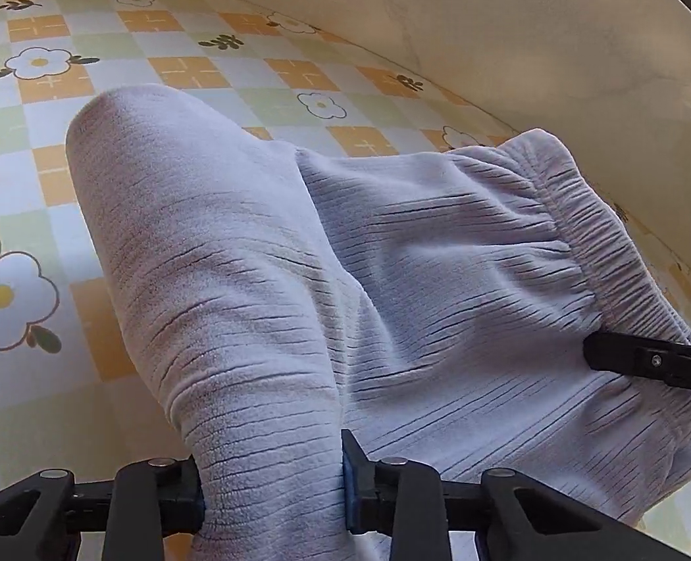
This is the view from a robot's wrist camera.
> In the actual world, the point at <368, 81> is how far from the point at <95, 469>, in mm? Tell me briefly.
Estimated: 450 mm.
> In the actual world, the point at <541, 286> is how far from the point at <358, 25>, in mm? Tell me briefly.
Estimated: 450 mm.
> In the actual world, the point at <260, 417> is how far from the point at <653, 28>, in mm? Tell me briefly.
Estimated: 575 mm.
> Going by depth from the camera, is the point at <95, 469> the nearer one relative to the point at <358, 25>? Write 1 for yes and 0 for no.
1
